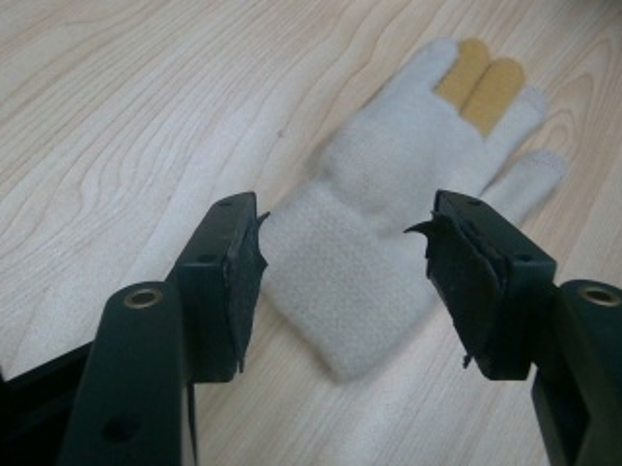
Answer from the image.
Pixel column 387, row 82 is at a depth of 0.234 m.
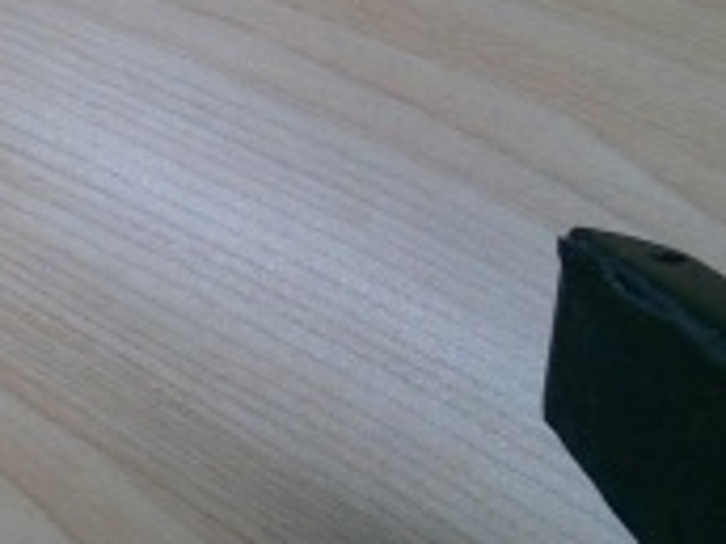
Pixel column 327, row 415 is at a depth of 0.153 m.
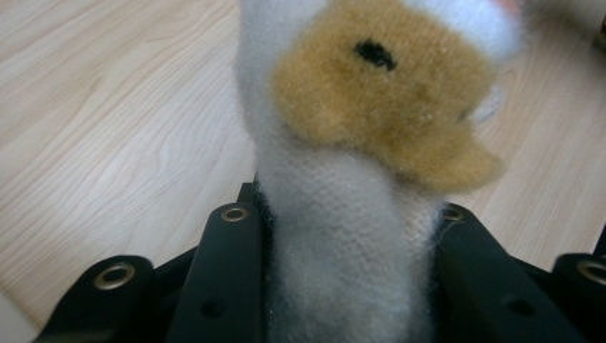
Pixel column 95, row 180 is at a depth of 0.198 m.
